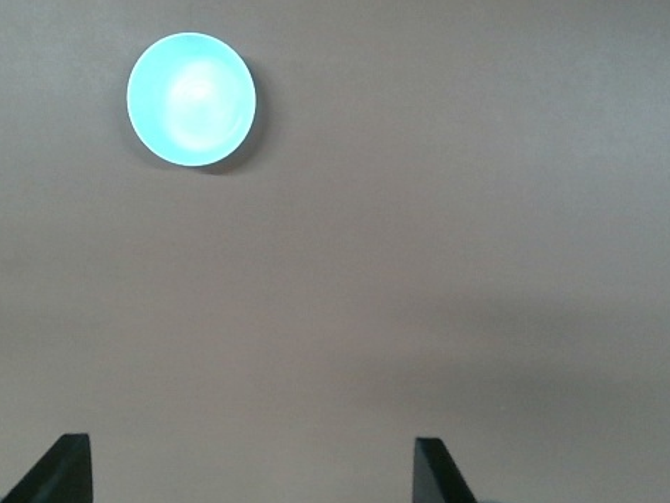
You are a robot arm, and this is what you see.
The distance of the blue bowl at [191, 99] from the spot at [478, 13] is about 11.4 in.
Seen from the camera, the blue bowl at [191, 99] lies at a depth of 20.9 in.
The 3D distance between the spot at [381, 269] and the spot at [313, 301] comes to 3.1 in.
The camera's distance to the spot at [255, 473] comes out to 23.9 in.
By my estimate, the spot at [92, 3] is 20.3 in from the camera.
Measured in 3D, the distance from the spot at [92, 3] to the spot at [31, 16] is 2.5 in.
The distance separating the spot at [255, 473] and the spot at [115, 165] is roughly 14.5 in.
